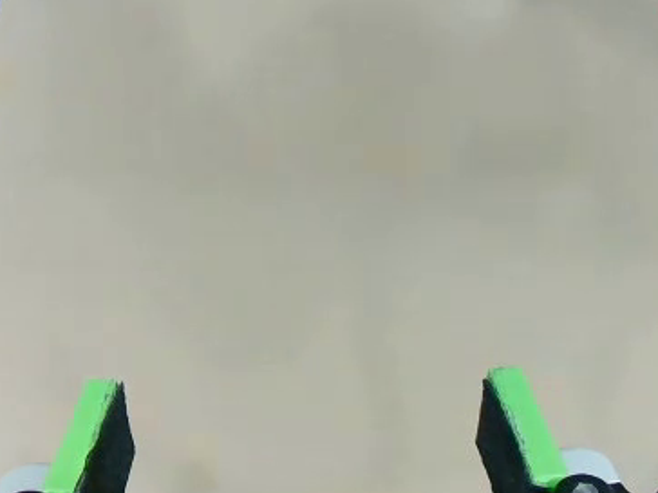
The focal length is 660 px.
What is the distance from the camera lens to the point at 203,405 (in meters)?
0.356

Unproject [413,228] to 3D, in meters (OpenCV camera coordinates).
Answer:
(0.053, -0.011, 0.408)

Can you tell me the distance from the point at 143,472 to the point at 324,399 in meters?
0.109

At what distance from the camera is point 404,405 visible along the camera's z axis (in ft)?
1.179

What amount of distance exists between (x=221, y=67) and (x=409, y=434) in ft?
0.940

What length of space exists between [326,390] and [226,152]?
0.172 m

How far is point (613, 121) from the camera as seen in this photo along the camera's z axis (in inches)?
17.77

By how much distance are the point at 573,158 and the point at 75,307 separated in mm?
346

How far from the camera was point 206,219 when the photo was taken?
0.408 m

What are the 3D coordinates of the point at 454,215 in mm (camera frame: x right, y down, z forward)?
(80, -19, 413)

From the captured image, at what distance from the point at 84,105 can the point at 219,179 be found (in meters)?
0.124

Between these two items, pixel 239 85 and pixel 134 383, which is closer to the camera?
pixel 134 383

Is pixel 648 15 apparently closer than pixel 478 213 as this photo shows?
No

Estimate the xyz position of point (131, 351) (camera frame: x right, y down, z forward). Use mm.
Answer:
(-115, 62, 368)

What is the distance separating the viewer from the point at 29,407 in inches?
13.78

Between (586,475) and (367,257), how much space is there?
301 mm

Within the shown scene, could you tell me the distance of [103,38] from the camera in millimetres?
475

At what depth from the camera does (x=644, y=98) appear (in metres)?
0.464

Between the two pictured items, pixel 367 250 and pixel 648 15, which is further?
pixel 648 15

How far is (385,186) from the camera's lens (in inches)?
16.57

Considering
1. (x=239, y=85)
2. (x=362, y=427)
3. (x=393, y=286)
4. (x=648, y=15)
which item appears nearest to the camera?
(x=362, y=427)

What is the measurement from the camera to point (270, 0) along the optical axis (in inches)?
19.48

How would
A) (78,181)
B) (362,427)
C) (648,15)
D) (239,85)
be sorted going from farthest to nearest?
1. (648,15)
2. (239,85)
3. (78,181)
4. (362,427)
